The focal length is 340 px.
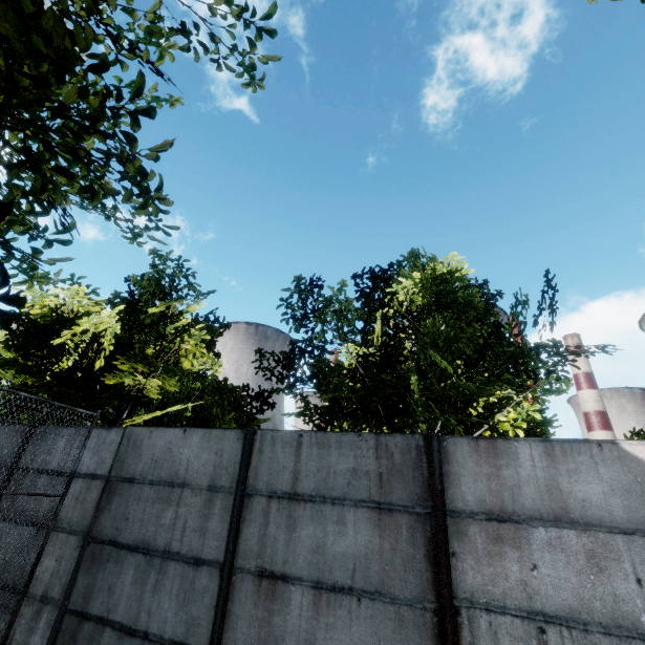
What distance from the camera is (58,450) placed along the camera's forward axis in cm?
704

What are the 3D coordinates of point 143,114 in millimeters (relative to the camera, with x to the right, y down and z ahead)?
(-1451, -1679, 2671)

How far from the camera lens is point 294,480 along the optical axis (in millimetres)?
5016

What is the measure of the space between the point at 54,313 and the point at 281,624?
8593 mm

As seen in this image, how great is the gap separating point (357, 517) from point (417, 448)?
123cm

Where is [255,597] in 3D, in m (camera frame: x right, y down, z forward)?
(-0.90, 3.67, 4.52)

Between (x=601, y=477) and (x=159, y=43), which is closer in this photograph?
(x=159, y=43)

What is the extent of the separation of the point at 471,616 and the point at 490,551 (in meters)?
0.69

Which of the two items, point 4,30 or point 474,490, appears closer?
point 4,30

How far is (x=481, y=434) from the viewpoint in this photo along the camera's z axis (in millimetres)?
8054

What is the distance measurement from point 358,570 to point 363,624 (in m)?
0.52

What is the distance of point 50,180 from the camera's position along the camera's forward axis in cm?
254

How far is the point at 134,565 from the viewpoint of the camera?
17.2 feet

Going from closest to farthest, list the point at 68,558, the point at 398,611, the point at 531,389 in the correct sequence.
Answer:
the point at 398,611 → the point at 68,558 → the point at 531,389

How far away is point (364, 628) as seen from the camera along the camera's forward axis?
4007mm

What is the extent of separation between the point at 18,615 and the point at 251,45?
897 cm

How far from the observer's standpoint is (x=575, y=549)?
12.5ft

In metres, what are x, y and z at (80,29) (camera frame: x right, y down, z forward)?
(-1.63, -1.96, 2.20)

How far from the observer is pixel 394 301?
10.7 m

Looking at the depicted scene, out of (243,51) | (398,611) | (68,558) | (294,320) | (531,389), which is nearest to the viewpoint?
(243,51)

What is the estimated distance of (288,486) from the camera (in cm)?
501

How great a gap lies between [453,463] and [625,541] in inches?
70.9

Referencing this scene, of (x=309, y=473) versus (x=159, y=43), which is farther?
(x=309, y=473)
